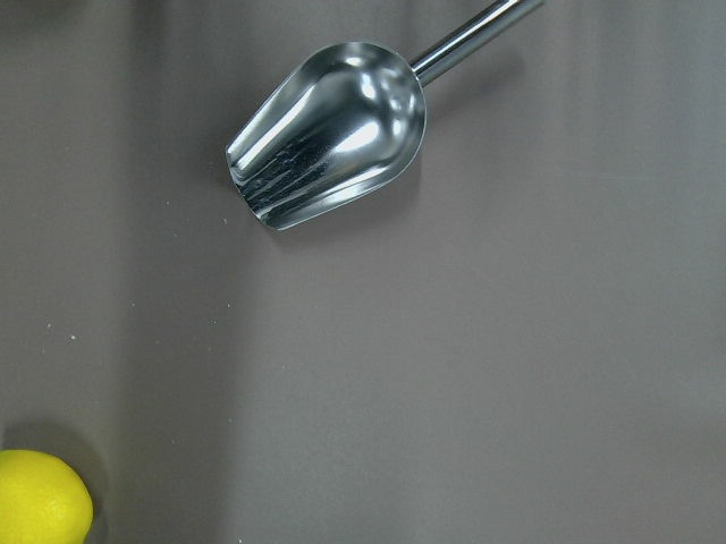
What's the range from the camera to the point at x=576, y=389? Give it in cm. Round it. Tell me briefly.
About 40 cm from the camera.

What distance separates the point at x=364, y=70 from the point at x=555, y=394? Give it in cm. Round it. Tell me briefly.
About 27 cm, straight-line.

Distance of the point at x=667, y=328 from the lens? Give it in cm. Round it. Tell me briefly.
39 cm.

At what distance from the camera does the point at x=573, y=338 appear? Give it in cm. Round it. Tell me briefly.
About 39 cm.

Say the depth of the point at x=93, y=231. Give it in cm. Round it. Tell me briefly.
Estimated at 38 cm.

Does the point at x=103, y=283 lie beyond 80 cm of the camera? True or false?
false

